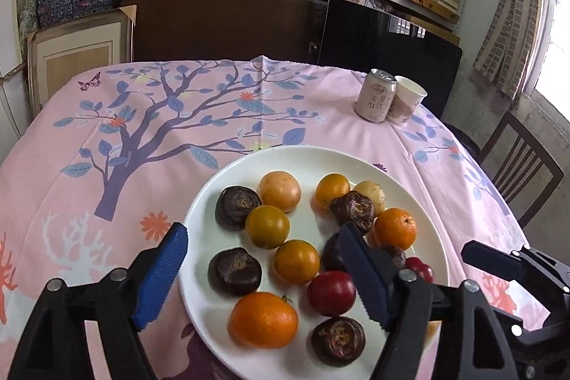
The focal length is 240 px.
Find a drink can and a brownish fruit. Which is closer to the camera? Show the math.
Drink can: pixel (375, 99), depth ≈ 39.6 cm
Brownish fruit: pixel (280, 190), depth ≈ 22.5 cm
Depths: 22.5 < 39.6
Closer to the camera: brownish fruit
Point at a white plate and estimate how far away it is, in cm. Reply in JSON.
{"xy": [291, 371], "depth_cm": 12.7}
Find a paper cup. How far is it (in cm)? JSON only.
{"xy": [409, 93], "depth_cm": 37.9}
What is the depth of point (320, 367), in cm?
13.2
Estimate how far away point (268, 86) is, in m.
0.455
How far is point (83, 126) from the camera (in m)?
0.304
